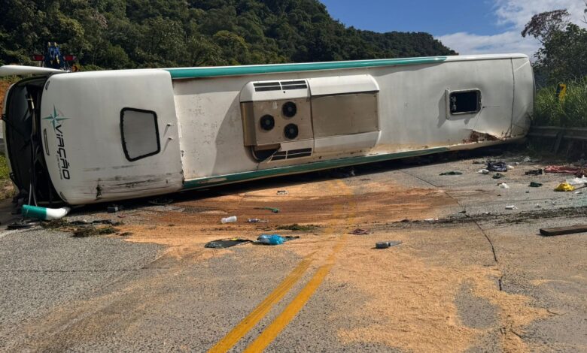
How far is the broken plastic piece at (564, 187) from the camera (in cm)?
765.2
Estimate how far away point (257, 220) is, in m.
7.02
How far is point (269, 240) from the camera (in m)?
5.46
